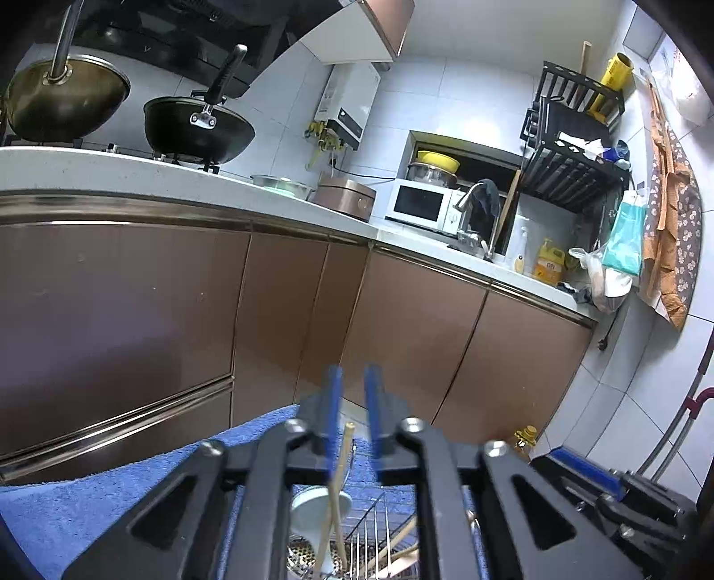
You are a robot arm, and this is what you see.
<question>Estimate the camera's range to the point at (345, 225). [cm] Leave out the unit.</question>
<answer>73.7</answer>
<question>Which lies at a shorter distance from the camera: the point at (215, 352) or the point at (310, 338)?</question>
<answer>point at (215, 352)</answer>
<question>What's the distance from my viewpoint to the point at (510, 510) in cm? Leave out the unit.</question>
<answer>4.0</answer>
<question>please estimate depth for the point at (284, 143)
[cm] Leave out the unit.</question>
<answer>111.2</answer>
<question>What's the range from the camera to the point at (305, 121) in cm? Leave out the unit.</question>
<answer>115.2</answer>
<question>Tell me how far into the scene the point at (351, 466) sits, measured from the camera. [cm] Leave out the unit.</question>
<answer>33.4</answer>
